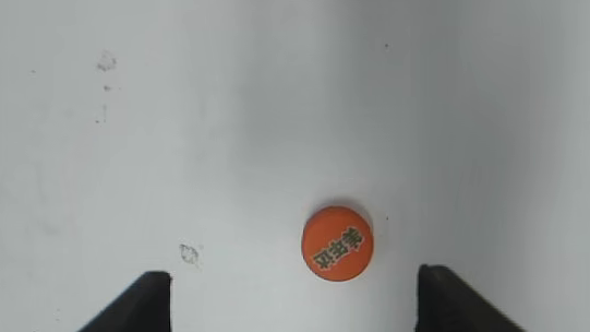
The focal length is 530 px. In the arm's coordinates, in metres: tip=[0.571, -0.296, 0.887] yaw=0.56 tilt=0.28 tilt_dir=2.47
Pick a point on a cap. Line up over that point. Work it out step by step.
Cap: at (336, 240)
Spot straight below the gripper: (313, 224)
Offset right in the image ≈ 0.010 m
Offset up in the image ≈ -0.007 m
Image right, in the arm's axes = (cos(yaw), sin(yaw)) = (cos(0.56), sin(0.56)) = (0.847, 0.531)
Image up, in the arm's axes = (-sin(yaw), cos(yaw)) = (-0.531, 0.847)
Move = offset right * image right + offset up * image up = 0.010 * (0.847, 0.531) + (-0.007) * (-0.531, 0.847) = (0.012, -0.001) m
New position = tip + move = (0.571, -0.296) + (0.012, -0.001) = (0.583, -0.297) m
Distance to move = sqrt(0.012^2 + (-0.001)^2) = 0.012 m
Already lined up (within 0.02 m)? 0.012 < 0.02, so yes
